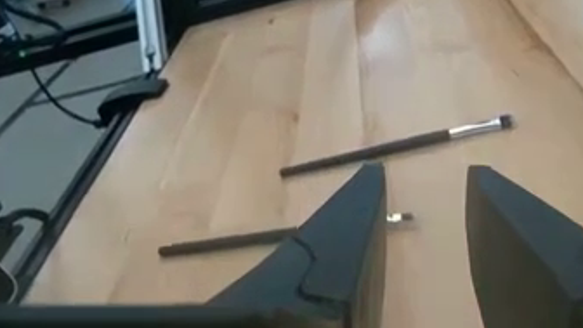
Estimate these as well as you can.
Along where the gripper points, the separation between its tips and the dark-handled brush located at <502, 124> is 21.0 centimeters.
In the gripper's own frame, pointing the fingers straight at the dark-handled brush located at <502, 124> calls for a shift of 6.4 centimeters to the right and 7.8 centimeters down.
